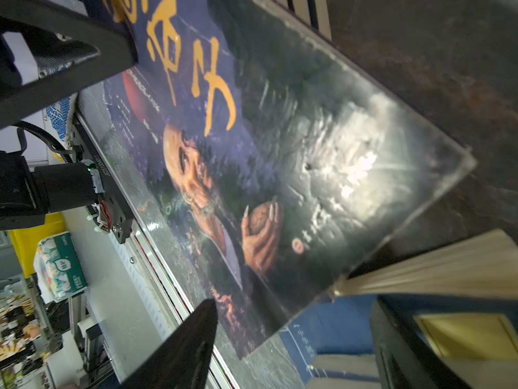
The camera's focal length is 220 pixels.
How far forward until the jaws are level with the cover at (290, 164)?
0.3 in
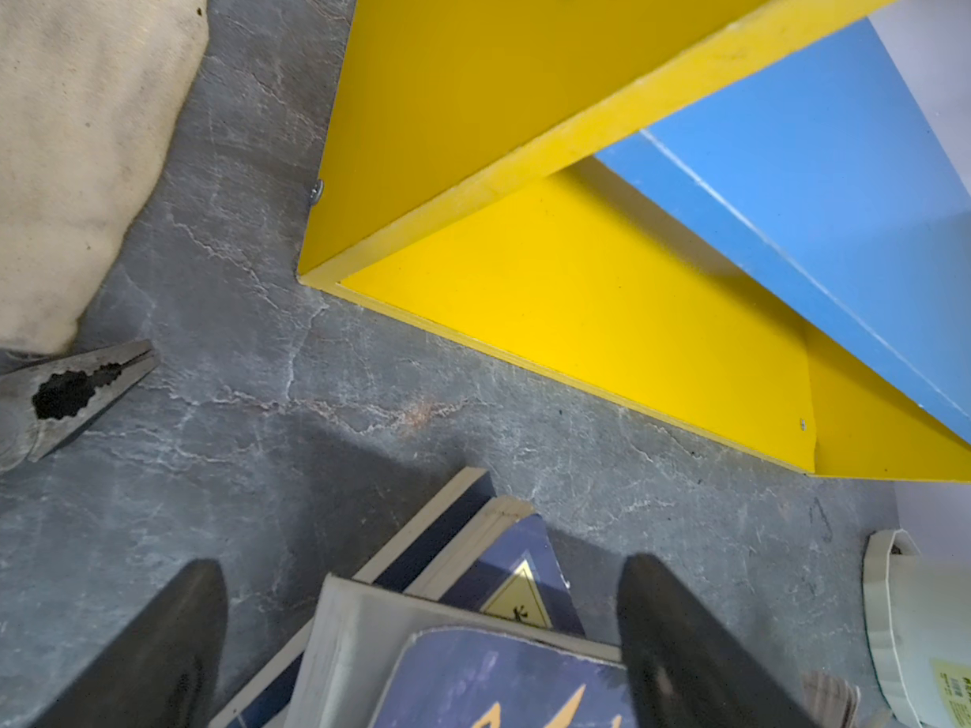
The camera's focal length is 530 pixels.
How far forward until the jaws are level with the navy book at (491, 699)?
1.2 in
